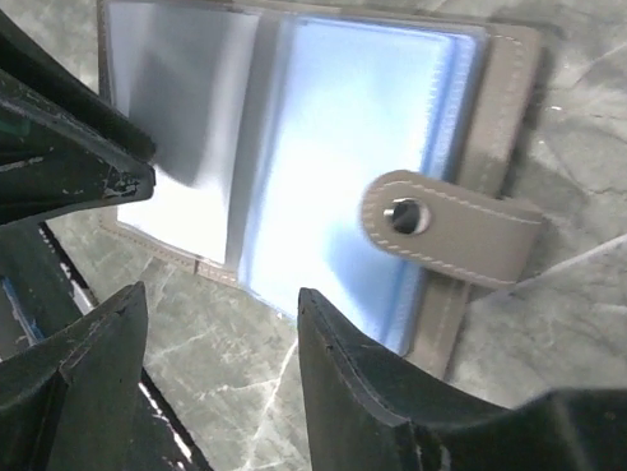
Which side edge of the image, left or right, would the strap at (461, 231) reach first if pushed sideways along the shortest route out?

right

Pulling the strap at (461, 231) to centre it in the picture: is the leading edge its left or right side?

left

